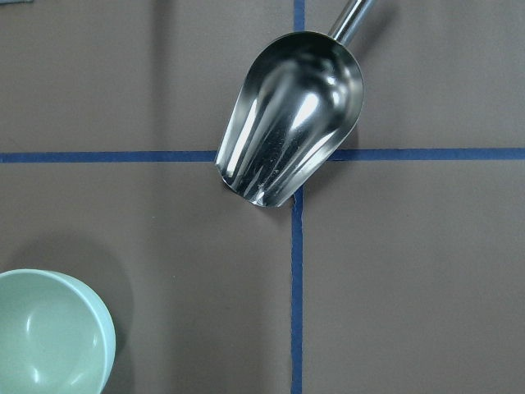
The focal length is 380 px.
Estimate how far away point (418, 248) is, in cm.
33.1
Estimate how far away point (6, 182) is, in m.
0.371
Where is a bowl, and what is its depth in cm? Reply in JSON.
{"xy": [57, 330], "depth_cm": 36.0}
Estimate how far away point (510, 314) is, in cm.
32.2
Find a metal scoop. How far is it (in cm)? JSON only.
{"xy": [299, 103], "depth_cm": 32.1}
